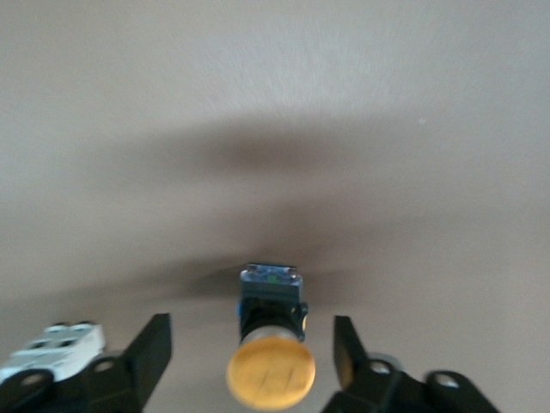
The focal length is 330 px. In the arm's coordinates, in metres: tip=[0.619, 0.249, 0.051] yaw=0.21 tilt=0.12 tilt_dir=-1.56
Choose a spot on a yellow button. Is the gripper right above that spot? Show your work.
Yellow button: at (271, 366)
Where the gripper would land: (255, 329)
Gap right in the image ≈ 0.009 m
Gap up in the image ≈ 0.000 m
Image right, in the arm's axes = (cos(yaw), sin(yaw)) = (cos(0.21), sin(0.21)) = (0.978, 0.208)
Image up, in the arm's axes = (-sin(yaw), cos(yaw)) = (-0.208, 0.978)
Move = gap right * image right + gap up * image up = 0.009 * (0.978, 0.208) + 0.000 * (-0.208, 0.978) = (0.009, 0.002) m
New position = tip + move = (0.619, 0.249) + (0.009, 0.002) = (0.628, 0.251) m
Distance to move = sqrt(0.009^2 + 0.002^2) = 0.009 m
Lined up (within 0.02 m)? 0.009 < 0.02, so yes
